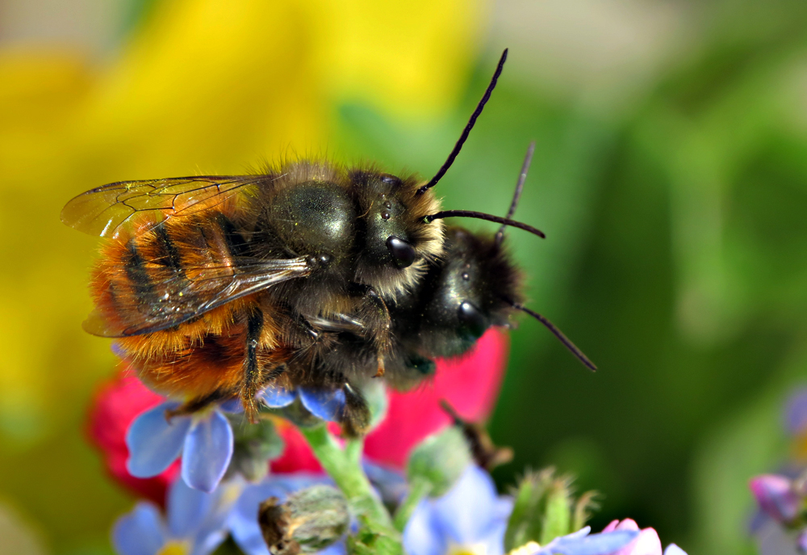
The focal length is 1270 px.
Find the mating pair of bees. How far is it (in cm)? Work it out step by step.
Location: (295, 280)
Opposite edges: (94, 284), (517, 276)
Apparent span = sqrt((517 - 94)**2 + (284 - 276)**2) = 423 px
Physical span ~ 1.3 cm
Distance from the camera = focal length * physical span / apparent span = 1270 * 1.3 / 423 = 3.9 cm
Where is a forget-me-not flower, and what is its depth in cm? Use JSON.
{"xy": [208, 435], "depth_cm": 4.0}
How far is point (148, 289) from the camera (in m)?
0.04
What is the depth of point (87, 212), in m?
0.04
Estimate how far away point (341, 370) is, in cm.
4.1
